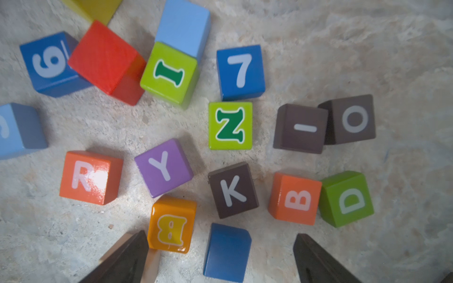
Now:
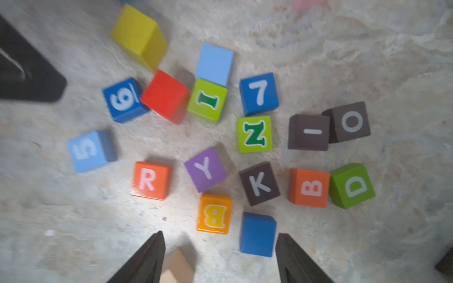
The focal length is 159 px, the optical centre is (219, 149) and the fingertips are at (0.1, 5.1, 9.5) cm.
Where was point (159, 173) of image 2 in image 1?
[100, 168]
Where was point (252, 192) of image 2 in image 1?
[223, 201]
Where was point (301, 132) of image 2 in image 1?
[291, 128]
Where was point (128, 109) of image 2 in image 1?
[58, 76]
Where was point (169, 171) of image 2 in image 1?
[117, 166]
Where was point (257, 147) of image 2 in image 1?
[232, 143]
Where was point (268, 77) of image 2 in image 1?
[254, 51]
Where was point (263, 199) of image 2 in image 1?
[236, 210]
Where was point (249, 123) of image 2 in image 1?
[223, 110]
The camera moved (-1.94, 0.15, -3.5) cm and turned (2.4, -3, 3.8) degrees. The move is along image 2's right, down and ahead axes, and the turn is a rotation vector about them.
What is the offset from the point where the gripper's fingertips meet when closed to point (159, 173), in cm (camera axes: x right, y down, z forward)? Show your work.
Match in image 1: (100, 168)
Lens distortion: small
With the camera's turn undone = (100, 168) rotated by (-2.4, 3, -3.8) degrees = (113, 181)
Parallax in x = 113 - 159 = -46 px
Pixels from centre = 113 - 219 = -106 px
Depth = (focal length · move right - pixels from centre · move ahead) / parallax = (159 · (-1.94) - (-106) · (-3.5)) / (-46) = (-308.46 - 371) / (-46) = -679.46 / (-46) = 14.8 cm
Right of the camera ≈ -5.6 cm
Down from the camera ≈ 2.0 cm
From the fingertips = (right, down, depth) - fingertips = (-5.6, 2.0, 14.8) - (0.1, 5.1, 9.5) = (-5.7, -3.1, 5.3) cm
Between the fingers? no
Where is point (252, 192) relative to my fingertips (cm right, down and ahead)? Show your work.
Match in image 1: (223, 201)
Lens distortion: small
With the camera's turn undone = (223, 201) rotated by (-2.4, 3, -3.8) degrees = (235, 208)
Parallax in x = 235 - 252 = -17 px
Pixels from centre = 235 - 219 = 16 px
Depth = (focal length · move right - pixels from centre · move ahead) / parallax = (159 · (-1.94) - 16 · (-3.5)) / (-17) = (-308.46 - (-56)) / (-17) = -252.46 / (-17) = 14.9 cm
Right of the camera ≈ 3.0 cm
Down from the camera ≈ 3.7 cm
From the fingertips = (right, down, depth) - fingertips = (3.0, 3.7, 14.9) - (0.1, 5.1, 9.5) = (2.9, -1.4, 5.4) cm
Between the fingers? no
